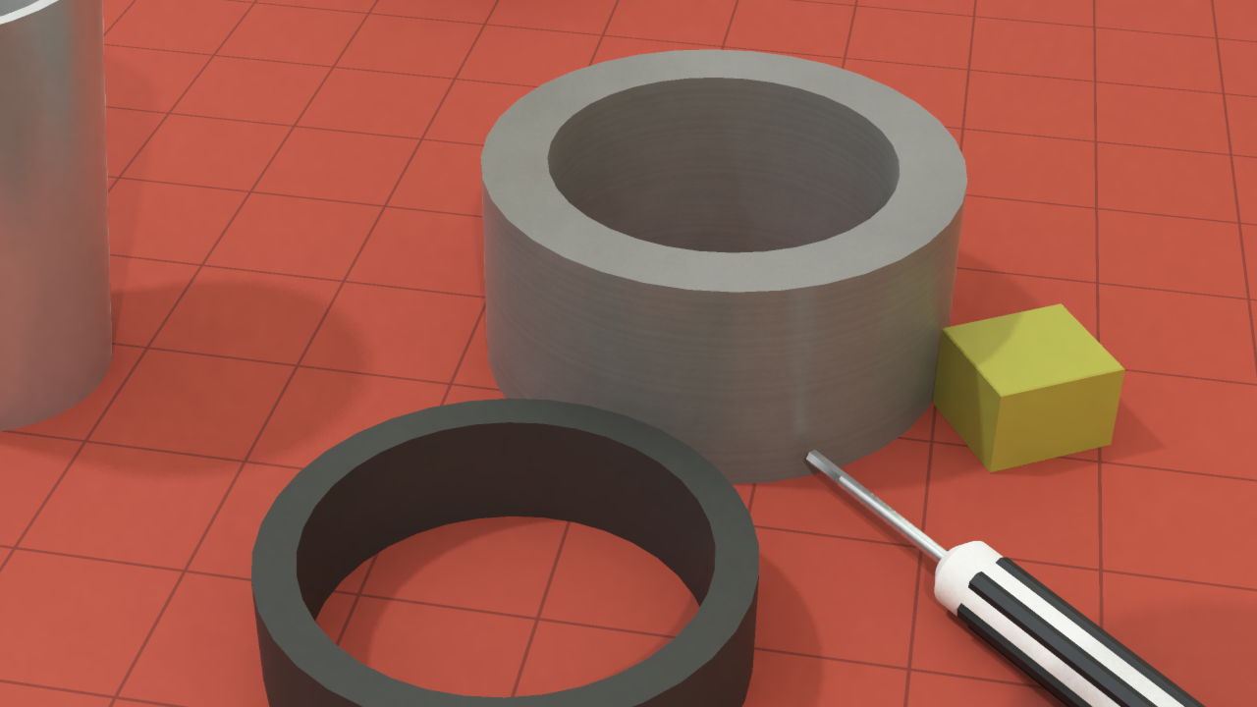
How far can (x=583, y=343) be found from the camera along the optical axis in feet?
1.355

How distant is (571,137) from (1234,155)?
19.4cm

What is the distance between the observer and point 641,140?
0.474 meters

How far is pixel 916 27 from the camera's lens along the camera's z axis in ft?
1.969

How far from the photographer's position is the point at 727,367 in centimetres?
40.5

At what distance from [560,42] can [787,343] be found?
0.695 ft

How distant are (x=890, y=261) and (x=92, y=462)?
0.562 feet

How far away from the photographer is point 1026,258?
496 mm

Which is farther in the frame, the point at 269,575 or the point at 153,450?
the point at 153,450

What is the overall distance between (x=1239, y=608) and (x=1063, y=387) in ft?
0.189

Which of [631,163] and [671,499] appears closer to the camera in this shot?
[671,499]

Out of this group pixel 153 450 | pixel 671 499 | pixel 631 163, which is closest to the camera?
pixel 671 499

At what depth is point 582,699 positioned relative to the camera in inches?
13.27

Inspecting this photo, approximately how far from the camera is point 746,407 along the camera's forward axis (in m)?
0.411

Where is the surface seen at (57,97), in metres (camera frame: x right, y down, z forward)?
(-0.112, -0.050, 0.396)

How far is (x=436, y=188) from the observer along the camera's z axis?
1.707ft

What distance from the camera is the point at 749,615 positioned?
358 mm

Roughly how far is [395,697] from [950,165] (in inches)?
6.95

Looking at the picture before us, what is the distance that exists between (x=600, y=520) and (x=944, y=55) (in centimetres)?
23.5

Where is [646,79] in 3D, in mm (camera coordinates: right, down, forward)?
(4, -63, 468)

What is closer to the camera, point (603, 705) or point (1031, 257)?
point (603, 705)

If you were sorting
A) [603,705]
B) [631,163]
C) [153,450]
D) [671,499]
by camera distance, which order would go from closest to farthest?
[603,705], [671,499], [153,450], [631,163]

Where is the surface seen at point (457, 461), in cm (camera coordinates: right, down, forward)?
(-3.4, 2.1, 40.2)
